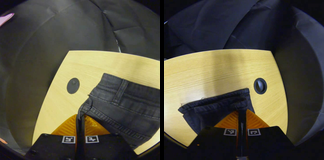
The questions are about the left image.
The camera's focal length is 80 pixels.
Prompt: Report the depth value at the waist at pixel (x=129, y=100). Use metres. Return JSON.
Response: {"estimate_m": 0.117}

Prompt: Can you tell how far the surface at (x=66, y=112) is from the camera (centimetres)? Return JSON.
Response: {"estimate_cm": 22.8}

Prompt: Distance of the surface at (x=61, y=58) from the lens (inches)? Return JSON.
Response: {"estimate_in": 14.2}

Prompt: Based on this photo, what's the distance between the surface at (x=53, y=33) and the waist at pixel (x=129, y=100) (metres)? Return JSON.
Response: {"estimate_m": 0.382}

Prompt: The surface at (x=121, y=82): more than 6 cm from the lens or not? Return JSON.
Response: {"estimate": true}

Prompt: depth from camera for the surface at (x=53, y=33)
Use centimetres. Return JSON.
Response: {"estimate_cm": 27.5}

